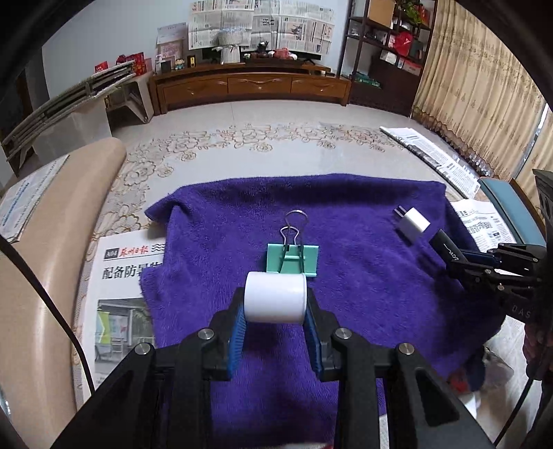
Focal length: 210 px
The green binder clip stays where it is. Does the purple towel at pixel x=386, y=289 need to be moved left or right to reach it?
Left
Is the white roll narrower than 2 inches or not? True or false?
True
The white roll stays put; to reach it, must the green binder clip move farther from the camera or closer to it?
Closer
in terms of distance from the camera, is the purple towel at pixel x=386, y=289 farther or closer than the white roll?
Farther
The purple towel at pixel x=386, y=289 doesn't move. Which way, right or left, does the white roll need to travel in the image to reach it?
Right
